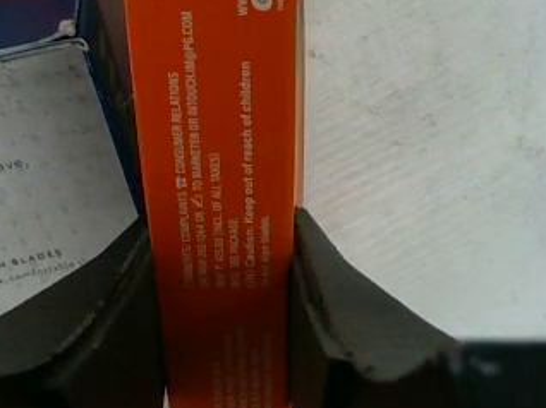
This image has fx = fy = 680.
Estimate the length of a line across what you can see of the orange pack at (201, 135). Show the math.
Real size ~ 2.4 cm
Opposite edges: (139, 141), (298, 128)
Apparent size = sqrt((298 - 139)**2 + (141 - 128)**2) = 160 px
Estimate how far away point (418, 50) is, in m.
0.215
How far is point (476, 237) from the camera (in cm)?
25.4
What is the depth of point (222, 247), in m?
0.112
